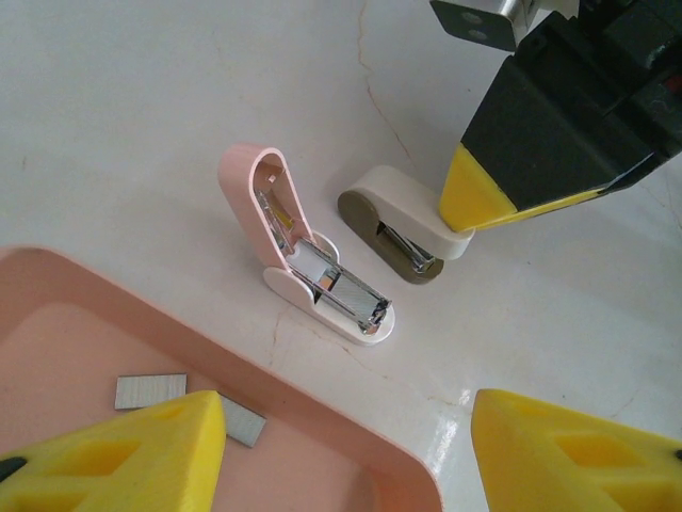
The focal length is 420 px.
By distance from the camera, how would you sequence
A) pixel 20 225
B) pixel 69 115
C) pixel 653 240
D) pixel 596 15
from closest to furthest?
pixel 596 15 < pixel 20 225 < pixel 69 115 < pixel 653 240

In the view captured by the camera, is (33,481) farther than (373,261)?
No

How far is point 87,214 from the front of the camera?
190mm

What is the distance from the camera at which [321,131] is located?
24.7cm

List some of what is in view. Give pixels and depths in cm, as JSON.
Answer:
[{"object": "staples", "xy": [150, 390], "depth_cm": 16.8}, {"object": "pink tray", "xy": [65, 340], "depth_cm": 16.7}]

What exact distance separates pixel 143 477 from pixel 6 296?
5.06 inches

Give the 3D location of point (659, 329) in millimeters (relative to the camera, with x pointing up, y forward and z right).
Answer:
(-47, 266, 204)

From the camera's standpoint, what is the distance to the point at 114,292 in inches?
5.81

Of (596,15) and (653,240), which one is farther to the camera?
(653,240)

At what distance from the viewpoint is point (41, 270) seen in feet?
0.489

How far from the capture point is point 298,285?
0.182m

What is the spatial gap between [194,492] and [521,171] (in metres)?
0.144

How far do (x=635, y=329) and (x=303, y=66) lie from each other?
0.266m

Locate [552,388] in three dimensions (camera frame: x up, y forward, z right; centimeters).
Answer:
(-7.2, 22.5, 11.4)

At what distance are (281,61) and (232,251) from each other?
0.132 meters

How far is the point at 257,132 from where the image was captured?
234 millimetres

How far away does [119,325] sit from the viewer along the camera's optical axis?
17.2 centimetres

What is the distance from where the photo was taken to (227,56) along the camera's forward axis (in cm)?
24.8
